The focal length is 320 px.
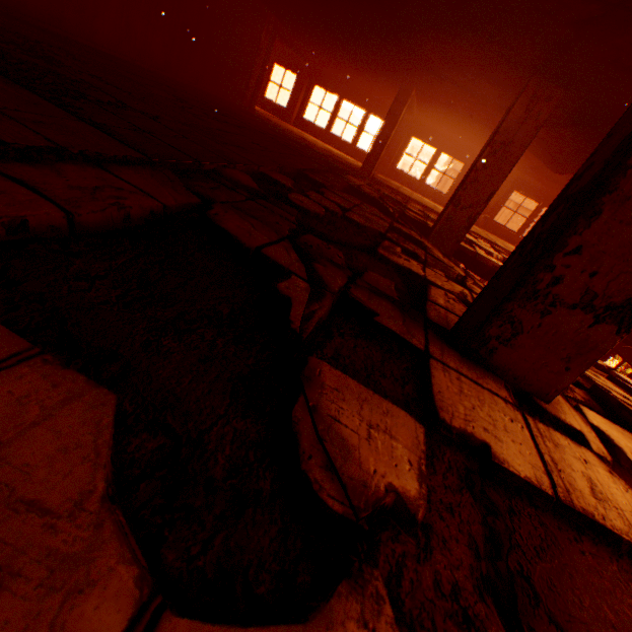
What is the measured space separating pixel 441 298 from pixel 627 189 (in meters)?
1.50

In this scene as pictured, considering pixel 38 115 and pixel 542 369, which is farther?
pixel 38 115

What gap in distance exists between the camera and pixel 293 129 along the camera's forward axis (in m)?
13.7

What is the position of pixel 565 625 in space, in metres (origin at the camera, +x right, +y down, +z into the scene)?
(0.68, 0.84, 0.88)

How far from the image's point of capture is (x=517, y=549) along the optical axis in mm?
1032

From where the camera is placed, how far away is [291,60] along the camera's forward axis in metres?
14.6

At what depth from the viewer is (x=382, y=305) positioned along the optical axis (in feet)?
6.57

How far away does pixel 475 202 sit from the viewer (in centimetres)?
595

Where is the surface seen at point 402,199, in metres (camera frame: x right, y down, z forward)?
(2.82, -3.80, 10.59)

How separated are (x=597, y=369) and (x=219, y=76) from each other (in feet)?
37.3

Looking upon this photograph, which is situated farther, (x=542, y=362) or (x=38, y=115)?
(x=38, y=115)

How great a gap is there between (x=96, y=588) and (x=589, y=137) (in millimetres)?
7968

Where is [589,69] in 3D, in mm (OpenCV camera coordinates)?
(3608, -3244, 4271)

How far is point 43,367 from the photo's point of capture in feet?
2.46

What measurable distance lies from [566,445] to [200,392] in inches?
68.6

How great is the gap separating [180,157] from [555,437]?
10.2ft

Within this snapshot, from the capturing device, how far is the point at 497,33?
14.8ft

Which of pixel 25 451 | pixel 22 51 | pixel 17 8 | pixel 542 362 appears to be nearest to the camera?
pixel 25 451

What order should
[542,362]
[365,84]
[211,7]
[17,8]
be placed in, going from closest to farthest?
[542,362] < [17,8] < [211,7] < [365,84]

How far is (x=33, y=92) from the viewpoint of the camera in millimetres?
2311

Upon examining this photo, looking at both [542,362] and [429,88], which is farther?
[429,88]

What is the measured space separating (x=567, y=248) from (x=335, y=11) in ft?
26.8

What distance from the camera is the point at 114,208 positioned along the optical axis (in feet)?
5.00
